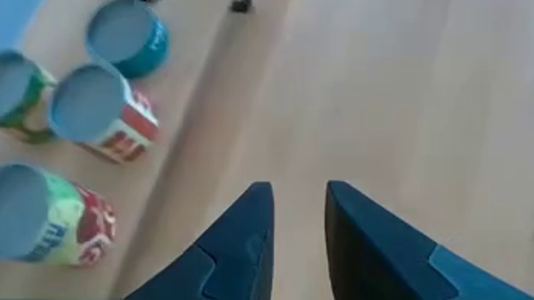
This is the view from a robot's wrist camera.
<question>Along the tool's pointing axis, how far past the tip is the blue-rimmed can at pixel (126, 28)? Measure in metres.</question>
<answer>The forward offset of the blue-rimmed can at pixel (126, 28) from the gripper's fingertips along the gripper's axis is 0.322 metres.</answer>
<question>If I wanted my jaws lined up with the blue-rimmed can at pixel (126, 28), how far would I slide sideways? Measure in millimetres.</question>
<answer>In the left-right direction, the blue-rimmed can at pixel (126, 28) is displaced from the claw by 114 millimetres to the left.</answer>
